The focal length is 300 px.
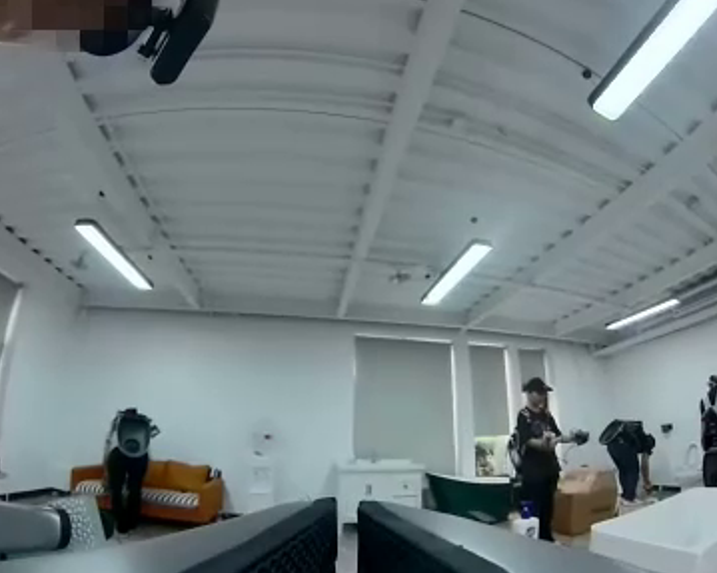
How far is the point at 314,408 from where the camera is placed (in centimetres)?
354.2

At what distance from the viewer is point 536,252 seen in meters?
2.921

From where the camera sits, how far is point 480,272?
3.333 m

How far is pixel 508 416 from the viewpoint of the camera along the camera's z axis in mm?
4144

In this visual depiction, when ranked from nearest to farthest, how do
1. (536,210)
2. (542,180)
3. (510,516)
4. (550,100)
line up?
(550,100) → (542,180) → (536,210) → (510,516)

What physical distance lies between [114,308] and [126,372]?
0.970 metres

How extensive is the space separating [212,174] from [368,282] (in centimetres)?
206.1

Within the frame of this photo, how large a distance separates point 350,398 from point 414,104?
3.261 metres

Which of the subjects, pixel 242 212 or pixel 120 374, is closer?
pixel 242 212

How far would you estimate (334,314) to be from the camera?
3961 mm

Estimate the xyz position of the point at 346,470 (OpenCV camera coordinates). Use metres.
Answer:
(-0.122, 1.973, 2.867)

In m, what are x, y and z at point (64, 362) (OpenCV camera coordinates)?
(-3.993, 0.815, 3.014)

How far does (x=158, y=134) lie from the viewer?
172.5cm

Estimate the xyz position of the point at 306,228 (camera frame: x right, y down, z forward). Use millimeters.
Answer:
(-455, -521, 2701)

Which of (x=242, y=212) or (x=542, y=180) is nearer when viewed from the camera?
(x=542, y=180)

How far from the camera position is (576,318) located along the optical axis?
4.145 meters

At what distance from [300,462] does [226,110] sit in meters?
3.527

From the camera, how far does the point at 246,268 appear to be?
3.285m

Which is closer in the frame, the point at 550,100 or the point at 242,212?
the point at 550,100

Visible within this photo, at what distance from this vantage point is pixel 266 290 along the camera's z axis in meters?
3.770

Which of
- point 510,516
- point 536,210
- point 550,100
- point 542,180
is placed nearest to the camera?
point 550,100

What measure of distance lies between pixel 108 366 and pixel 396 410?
13.008ft

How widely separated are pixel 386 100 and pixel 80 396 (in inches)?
184.35
